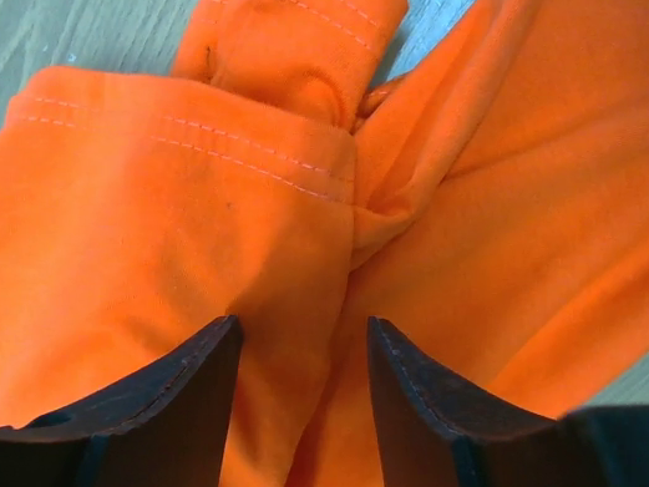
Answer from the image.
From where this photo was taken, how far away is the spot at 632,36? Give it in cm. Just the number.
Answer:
13.5
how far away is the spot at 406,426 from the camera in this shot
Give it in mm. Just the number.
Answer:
81
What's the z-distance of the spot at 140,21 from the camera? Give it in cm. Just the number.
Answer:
16.7
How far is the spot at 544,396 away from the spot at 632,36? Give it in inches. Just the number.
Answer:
4.2
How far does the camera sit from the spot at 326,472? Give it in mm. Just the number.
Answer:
161
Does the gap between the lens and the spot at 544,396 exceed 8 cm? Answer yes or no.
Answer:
Yes
